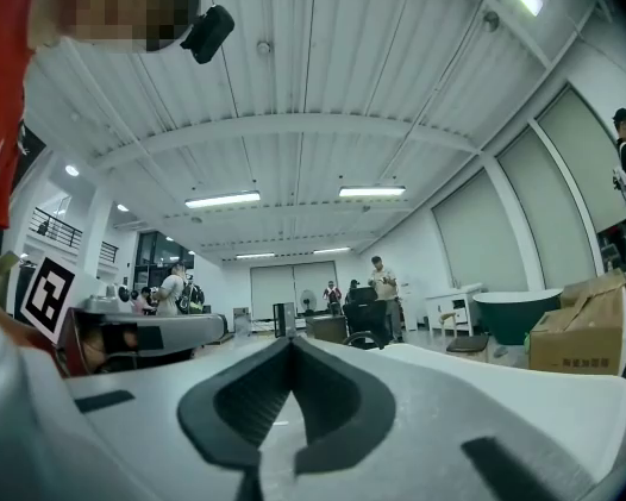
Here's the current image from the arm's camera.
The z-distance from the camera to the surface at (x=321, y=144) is 7.3 ft.
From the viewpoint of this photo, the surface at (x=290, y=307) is 18.1 ft away.
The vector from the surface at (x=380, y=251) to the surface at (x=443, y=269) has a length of 8.1 ft.
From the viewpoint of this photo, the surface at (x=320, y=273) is 20.2 ft away.
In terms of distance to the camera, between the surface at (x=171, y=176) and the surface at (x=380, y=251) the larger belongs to the surface at (x=380, y=251).
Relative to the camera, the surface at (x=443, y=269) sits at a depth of 11.3 ft.
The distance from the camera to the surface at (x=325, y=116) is 5.8 ft.
